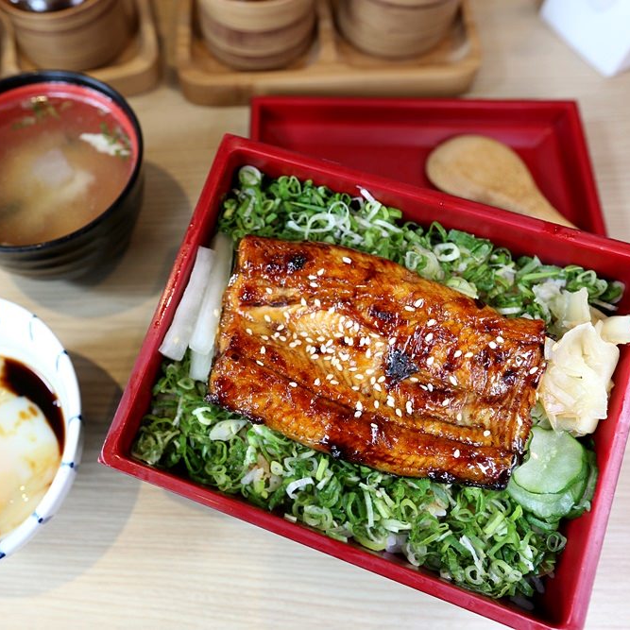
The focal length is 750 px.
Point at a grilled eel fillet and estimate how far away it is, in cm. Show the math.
Position in the image: (374, 364)
Edge pixels: (224, 307), (530, 423)
Size in the image = sqrt((530 - 224)^2 + (423 - 307)^2) = 327 px
Actual size: about 12.1 cm
Distance = focal length * actual size / size in the image = 750 * 12.1 / 327 = 27.8 cm
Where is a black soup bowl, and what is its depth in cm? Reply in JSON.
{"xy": [38, 174], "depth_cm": 34.9}
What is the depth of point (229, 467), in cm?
29.0
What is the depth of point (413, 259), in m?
0.303
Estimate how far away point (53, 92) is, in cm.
34.9
